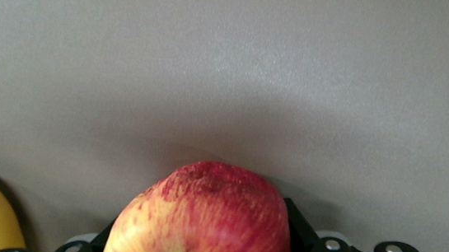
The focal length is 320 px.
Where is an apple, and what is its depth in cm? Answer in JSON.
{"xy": [210, 223], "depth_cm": 9.7}
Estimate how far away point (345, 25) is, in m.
0.16
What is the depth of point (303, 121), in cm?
15.5
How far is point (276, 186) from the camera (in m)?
0.15
